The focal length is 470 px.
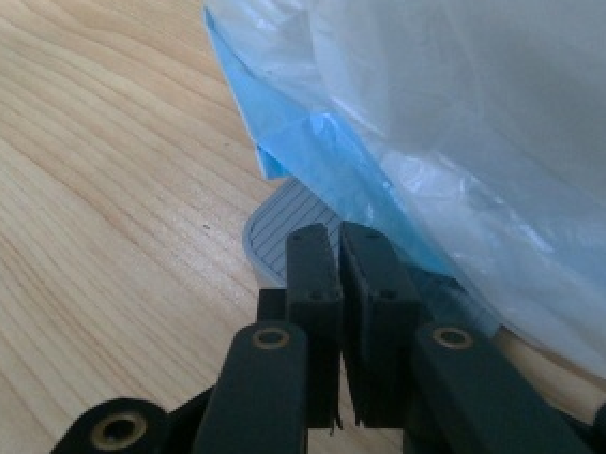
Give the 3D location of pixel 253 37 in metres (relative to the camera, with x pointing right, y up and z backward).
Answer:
(-0.012, 0.045, -0.110)

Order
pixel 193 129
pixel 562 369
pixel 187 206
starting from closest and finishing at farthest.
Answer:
pixel 562 369 → pixel 187 206 → pixel 193 129

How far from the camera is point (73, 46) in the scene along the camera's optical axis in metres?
0.22

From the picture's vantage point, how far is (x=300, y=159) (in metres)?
0.09

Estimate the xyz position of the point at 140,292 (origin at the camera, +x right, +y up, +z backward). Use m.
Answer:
(-0.047, -0.019, -0.133)

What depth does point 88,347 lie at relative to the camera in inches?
4.84

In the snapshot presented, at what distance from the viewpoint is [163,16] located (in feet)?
0.76

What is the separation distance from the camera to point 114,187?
16.0cm

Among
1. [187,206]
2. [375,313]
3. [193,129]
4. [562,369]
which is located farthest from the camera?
[193,129]

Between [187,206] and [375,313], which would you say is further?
[187,206]

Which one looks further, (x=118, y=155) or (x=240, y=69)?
(x=118, y=155)

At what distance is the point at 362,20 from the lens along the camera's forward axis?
82 millimetres

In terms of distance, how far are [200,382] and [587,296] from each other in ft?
0.28

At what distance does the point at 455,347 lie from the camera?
0.222 feet

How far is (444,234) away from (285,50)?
5.3 centimetres

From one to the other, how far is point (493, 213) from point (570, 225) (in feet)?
0.04

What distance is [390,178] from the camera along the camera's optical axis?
0.09 metres

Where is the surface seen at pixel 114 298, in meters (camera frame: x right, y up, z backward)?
(-0.054, -0.021, -0.132)

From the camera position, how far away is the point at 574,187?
75 millimetres

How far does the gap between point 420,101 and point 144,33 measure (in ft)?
0.60

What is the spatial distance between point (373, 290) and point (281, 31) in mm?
61

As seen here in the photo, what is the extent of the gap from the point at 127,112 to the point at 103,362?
10.6 centimetres

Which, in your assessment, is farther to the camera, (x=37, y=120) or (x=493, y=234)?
(x=37, y=120)
